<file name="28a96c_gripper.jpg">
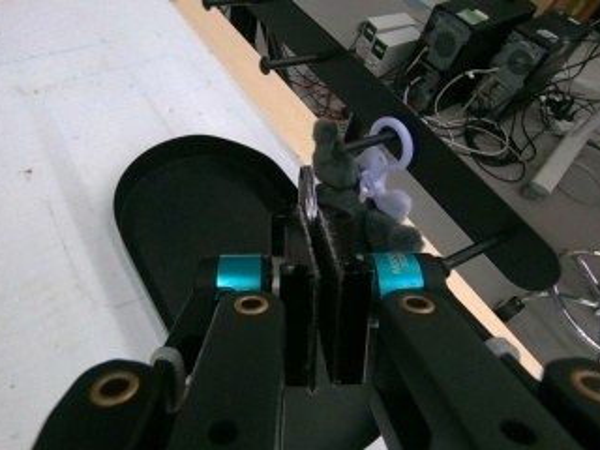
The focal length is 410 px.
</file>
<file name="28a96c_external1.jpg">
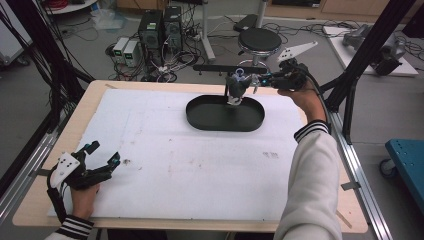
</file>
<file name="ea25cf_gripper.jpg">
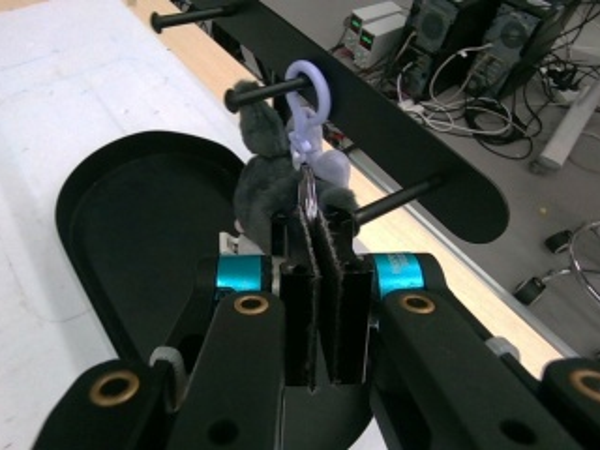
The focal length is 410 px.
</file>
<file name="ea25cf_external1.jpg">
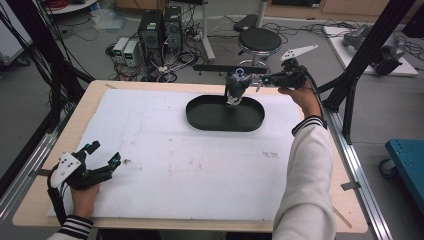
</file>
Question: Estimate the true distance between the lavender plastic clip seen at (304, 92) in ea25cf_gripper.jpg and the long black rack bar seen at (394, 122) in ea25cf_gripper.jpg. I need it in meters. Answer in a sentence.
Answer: The straight-line distance between the lavender plastic clip seen at (304, 92) in ea25cf_gripper.jpg and the long black rack bar seen at (394, 122) in ea25cf_gripper.jpg is 0.047 meters.

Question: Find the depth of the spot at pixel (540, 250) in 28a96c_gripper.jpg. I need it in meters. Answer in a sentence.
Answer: From where the picture was taken, the spot at pixel (540, 250) in 28a96c_gripper.jpg is about 0.166 meters away.

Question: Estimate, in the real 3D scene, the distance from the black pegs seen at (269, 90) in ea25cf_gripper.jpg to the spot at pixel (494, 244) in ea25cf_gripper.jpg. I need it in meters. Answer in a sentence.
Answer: Between the black pegs seen at (269, 90) in ea25cf_gripper.jpg and the spot at pixel (494, 244) in ea25cf_gripper.jpg, the distance is 1.216 meters.

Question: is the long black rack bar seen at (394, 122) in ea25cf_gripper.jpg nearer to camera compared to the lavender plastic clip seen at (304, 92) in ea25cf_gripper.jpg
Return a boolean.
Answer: True

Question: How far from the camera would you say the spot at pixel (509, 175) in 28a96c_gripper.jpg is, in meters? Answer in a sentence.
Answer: Looking through the camera, the spot at pixel (509, 175) in 28a96c_gripper.jpg is about 1.525 meters away.

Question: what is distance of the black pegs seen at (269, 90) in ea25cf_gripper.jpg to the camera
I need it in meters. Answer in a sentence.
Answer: Seen from the camera, the black pegs seen at (269, 90) in ea25cf_gripper.jpg lies at a depth of 0.156 meters.

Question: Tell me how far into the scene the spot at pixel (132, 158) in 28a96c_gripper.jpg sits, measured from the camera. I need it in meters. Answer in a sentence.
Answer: The z-distance from the camera to the spot at pixel (132, 158) in 28a96c_gripper.jpg is 0.391 meters.

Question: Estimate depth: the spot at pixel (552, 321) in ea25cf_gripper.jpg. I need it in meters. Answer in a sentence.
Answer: Measured from the camera, the spot at pixel (552, 321) in ea25cf_gripper.jpg is 1.109 meters away.

